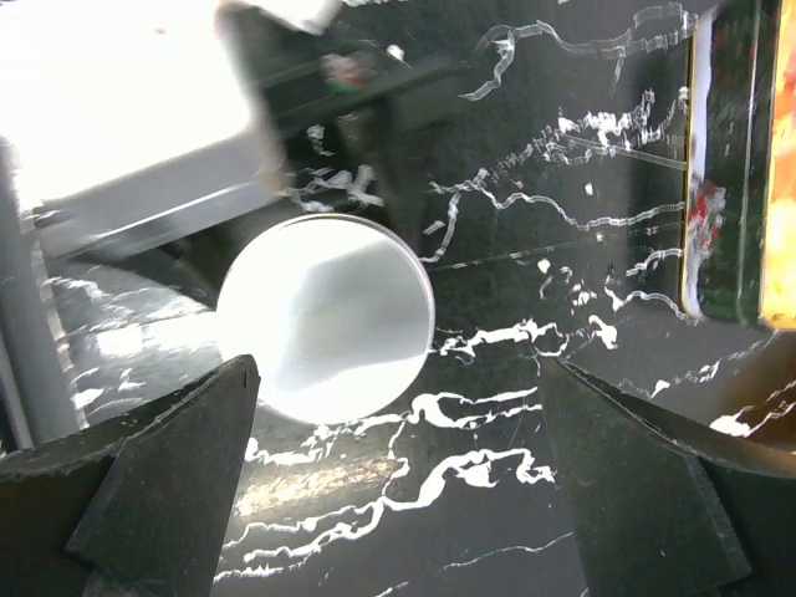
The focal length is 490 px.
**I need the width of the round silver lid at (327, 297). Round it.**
About 8 centimeters, judging by the image.

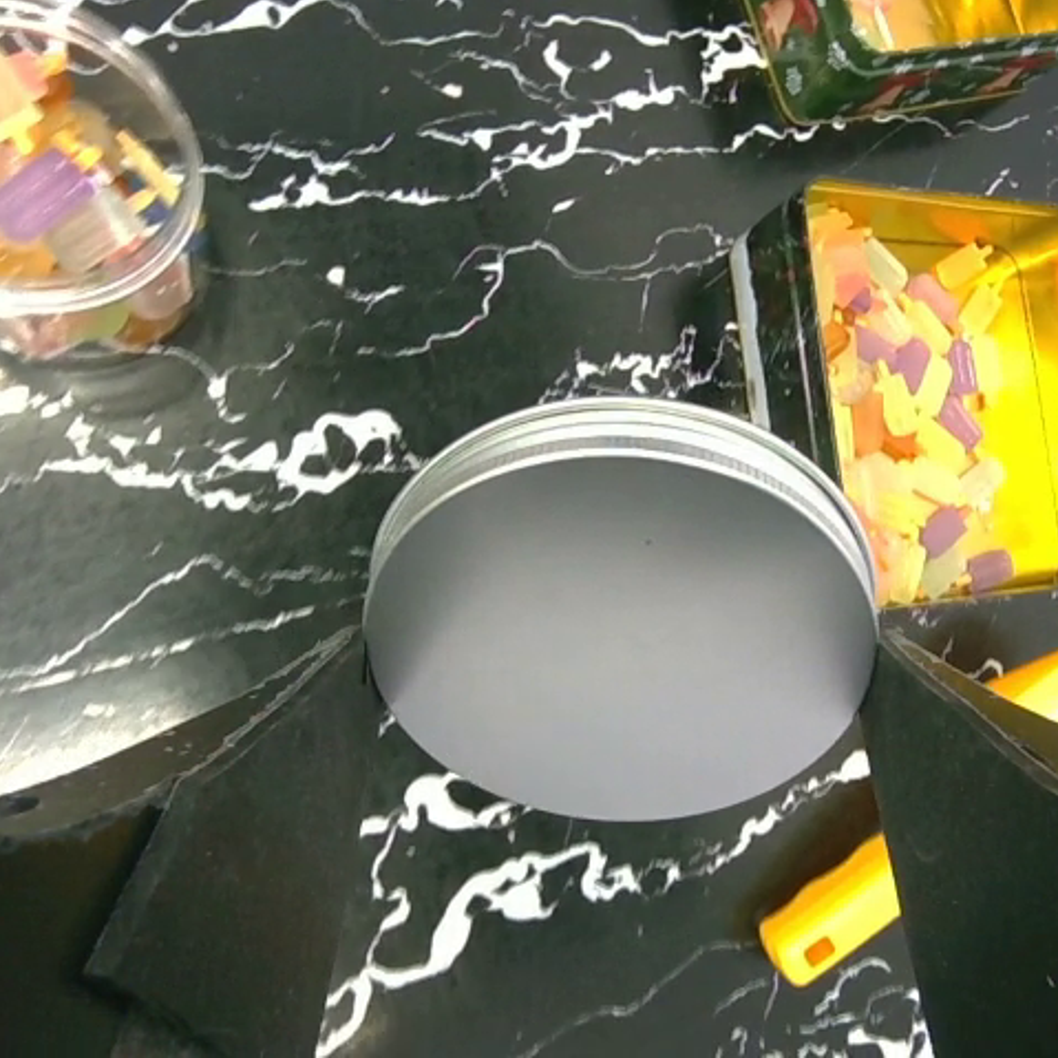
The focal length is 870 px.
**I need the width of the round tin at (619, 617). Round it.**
About 8 centimeters, judging by the image.

